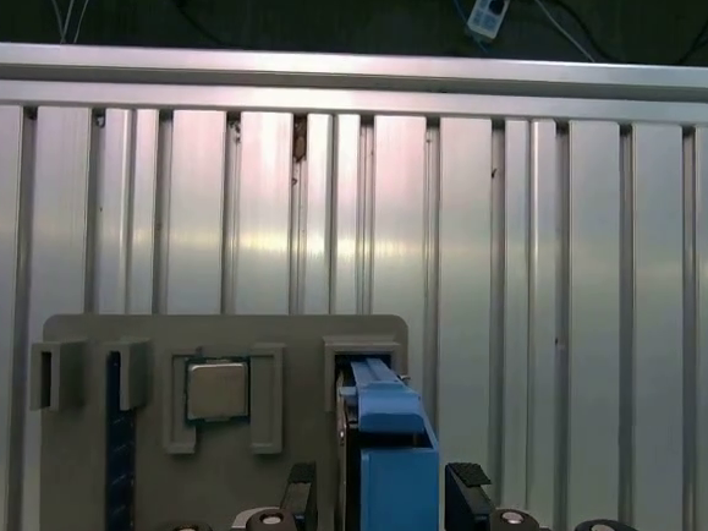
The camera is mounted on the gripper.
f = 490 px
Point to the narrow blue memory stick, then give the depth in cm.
(113,460), 25.0 centimetres
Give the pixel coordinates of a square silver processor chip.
(217,389)
